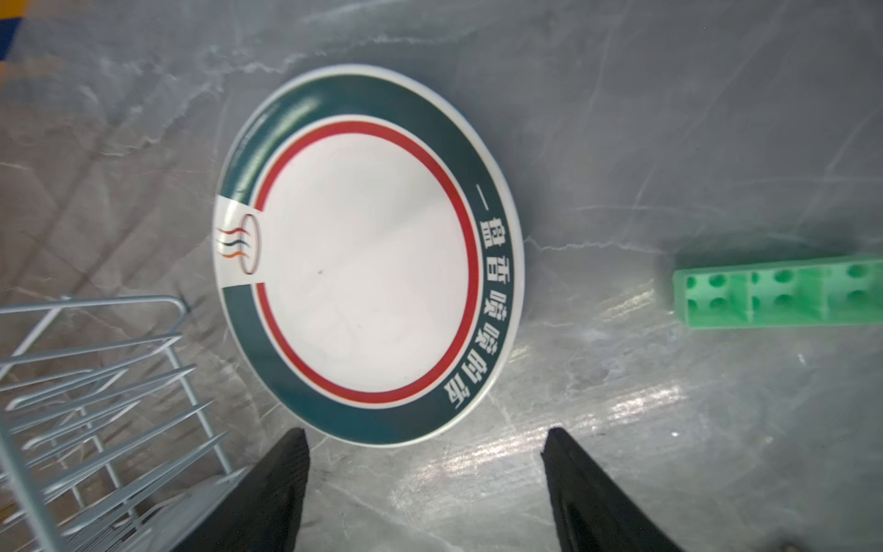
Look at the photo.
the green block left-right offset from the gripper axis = right: 128 millimetres
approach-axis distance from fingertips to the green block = 32 millimetres
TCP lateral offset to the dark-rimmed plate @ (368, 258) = left: 32 millimetres
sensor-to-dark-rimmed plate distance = 170 millimetres
